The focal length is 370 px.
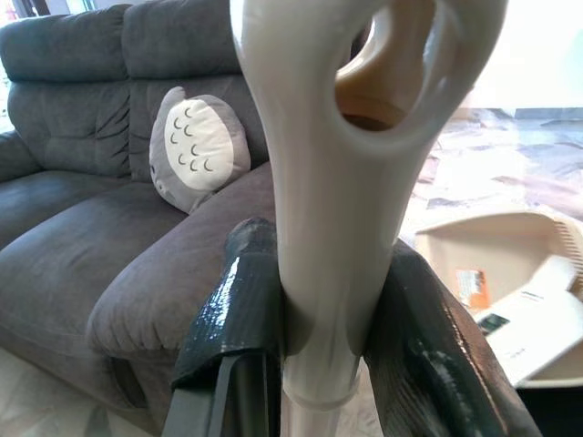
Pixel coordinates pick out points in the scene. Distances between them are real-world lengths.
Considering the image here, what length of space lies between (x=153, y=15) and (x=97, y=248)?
645 mm

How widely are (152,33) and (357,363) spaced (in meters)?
1.142

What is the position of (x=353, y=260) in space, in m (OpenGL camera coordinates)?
(0.010, -0.008, -0.063)

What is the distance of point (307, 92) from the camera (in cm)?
6.9

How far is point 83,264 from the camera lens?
77.3cm

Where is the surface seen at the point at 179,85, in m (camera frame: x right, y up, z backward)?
(-0.323, 0.376, -1.051)

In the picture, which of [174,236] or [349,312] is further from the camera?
[174,236]

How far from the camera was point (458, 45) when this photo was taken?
69 mm

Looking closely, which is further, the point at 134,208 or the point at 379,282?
the point at 134,208

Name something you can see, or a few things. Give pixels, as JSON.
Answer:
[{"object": "broom handle", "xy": [337, 181]}]

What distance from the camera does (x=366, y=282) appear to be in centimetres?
6.7

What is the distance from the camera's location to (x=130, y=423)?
88.0cm

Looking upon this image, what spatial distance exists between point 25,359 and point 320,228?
3.383ft

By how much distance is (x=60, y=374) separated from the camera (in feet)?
2.509

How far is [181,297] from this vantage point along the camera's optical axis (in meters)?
0.492

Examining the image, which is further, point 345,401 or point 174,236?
point 174,236

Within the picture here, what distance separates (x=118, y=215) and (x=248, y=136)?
14.66 inches

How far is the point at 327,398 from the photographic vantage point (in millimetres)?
94
